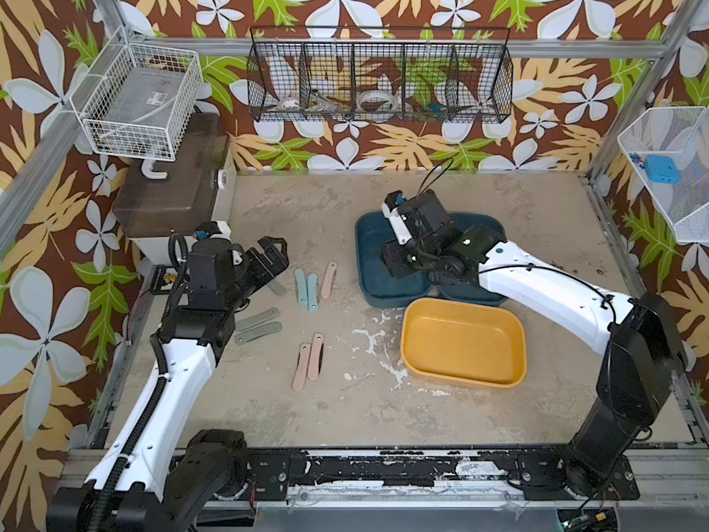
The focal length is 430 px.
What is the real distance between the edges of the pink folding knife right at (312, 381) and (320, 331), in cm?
10.0
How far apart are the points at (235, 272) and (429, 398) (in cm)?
45.9
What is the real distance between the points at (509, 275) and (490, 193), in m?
0.670
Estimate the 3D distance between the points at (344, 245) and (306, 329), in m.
0.239
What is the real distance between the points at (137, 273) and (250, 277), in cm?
48.8
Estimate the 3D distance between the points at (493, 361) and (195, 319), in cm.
62.5
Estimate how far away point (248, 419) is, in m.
0.817
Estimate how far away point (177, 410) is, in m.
0.478
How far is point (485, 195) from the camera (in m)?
1.185
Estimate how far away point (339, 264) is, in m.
1.041
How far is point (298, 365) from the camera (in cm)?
87.4
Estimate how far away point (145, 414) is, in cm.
45.6
